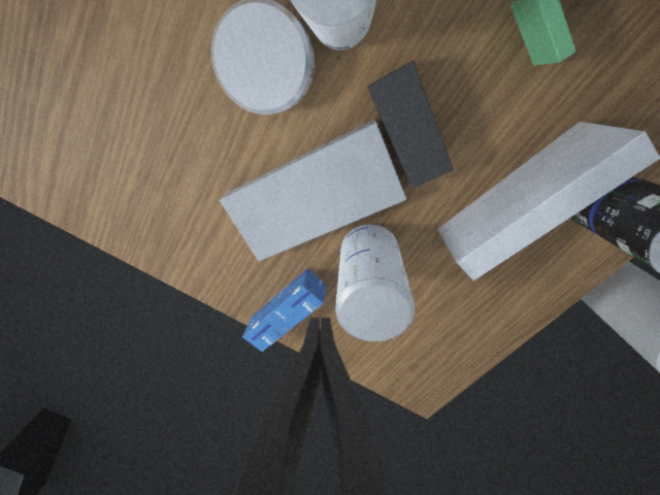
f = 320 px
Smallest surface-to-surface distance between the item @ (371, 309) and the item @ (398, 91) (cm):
6
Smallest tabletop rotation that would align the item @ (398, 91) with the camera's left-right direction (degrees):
62
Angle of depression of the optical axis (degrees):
63
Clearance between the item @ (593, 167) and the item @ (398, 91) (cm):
6
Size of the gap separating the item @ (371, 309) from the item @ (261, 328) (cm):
4
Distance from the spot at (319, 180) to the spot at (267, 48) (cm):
12
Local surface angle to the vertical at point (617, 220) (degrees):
0
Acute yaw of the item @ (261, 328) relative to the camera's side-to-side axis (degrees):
45
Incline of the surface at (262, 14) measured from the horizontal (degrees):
0
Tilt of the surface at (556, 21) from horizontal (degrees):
0
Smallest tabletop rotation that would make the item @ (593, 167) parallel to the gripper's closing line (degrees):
43
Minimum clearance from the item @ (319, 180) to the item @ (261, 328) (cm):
4
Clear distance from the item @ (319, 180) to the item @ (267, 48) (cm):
4
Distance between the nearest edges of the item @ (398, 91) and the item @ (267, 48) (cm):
5
